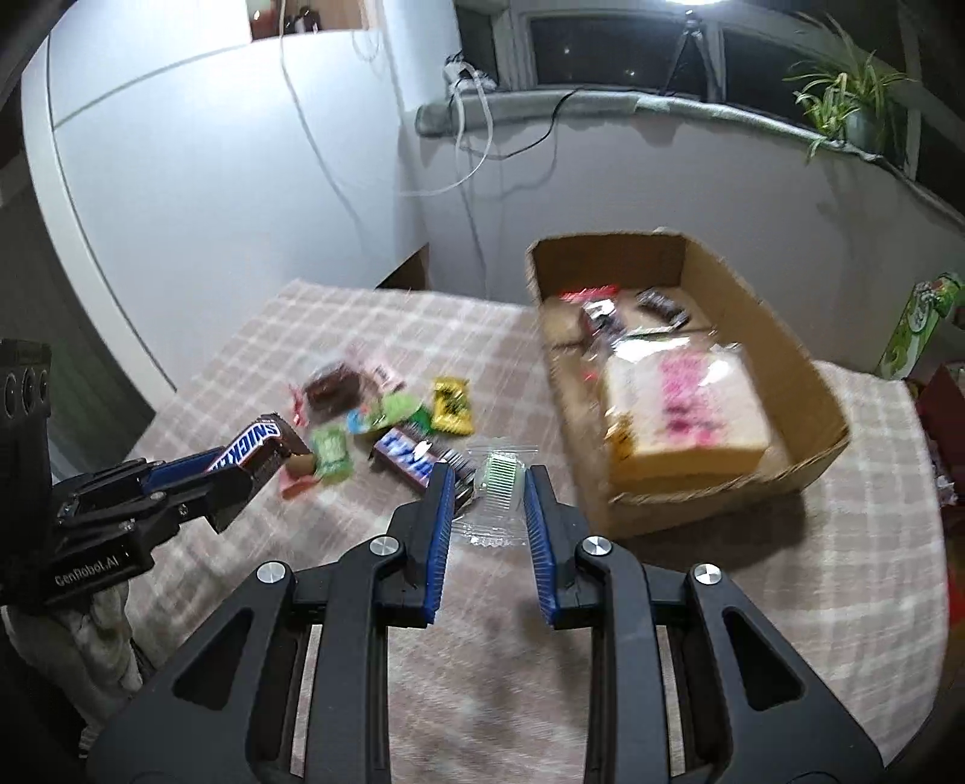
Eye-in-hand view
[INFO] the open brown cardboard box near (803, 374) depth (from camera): 18.0cm
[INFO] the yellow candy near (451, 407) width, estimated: 2.8cm
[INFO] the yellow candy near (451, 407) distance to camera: 26.4cm
